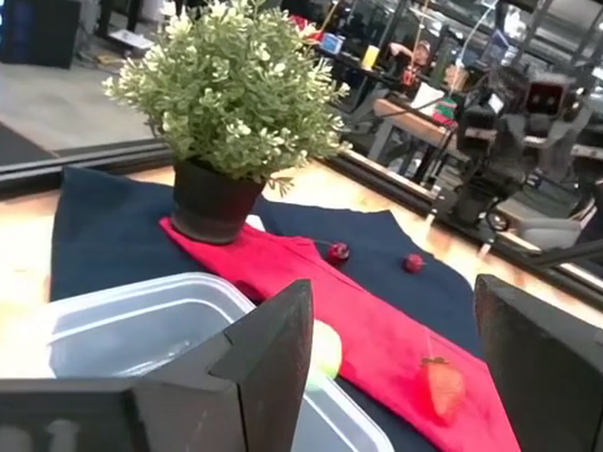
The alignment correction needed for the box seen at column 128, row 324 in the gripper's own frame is 0.145 metres left and 0.088 metres down.
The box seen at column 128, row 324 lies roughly 0.207 metres from the fingertips.
